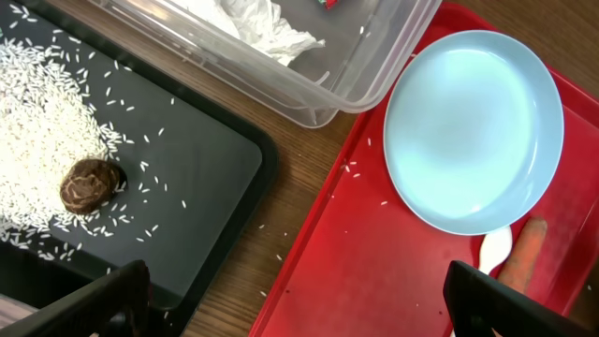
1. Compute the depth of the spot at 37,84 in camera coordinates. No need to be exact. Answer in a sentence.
The distance from the camera to the spot at 37,84 is 0.23 m.
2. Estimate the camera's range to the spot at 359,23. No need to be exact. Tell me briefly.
The scene depth at the spot at 359,23 is 0.26 m.
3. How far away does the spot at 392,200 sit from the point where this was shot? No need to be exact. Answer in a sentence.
The image puts the spot at 392,200 at a depth of 0.29 m.
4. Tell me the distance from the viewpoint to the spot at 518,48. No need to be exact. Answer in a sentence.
The estimated depth of the spot at 518,48 from the camera is 0.28 m.
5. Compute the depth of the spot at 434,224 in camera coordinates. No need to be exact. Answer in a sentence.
In this image, the depth of the spot at 434,224 is roughly 0.28 m.
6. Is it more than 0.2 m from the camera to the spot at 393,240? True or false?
true
